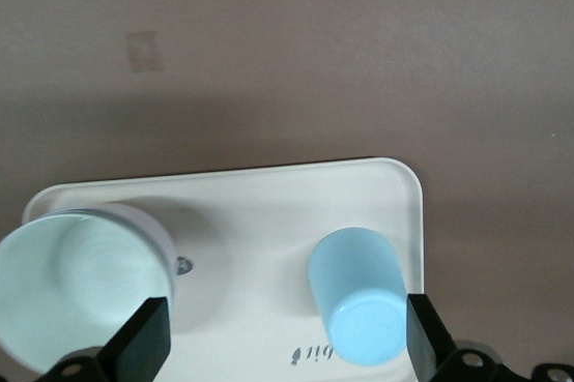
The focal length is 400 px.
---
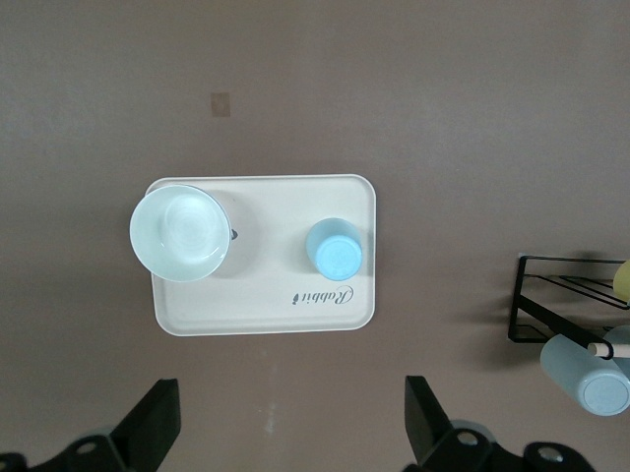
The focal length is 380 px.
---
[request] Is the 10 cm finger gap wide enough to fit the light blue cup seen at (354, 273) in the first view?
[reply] Yes
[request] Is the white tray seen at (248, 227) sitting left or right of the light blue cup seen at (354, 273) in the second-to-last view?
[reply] left
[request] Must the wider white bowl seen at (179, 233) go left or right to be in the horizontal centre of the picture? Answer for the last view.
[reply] right
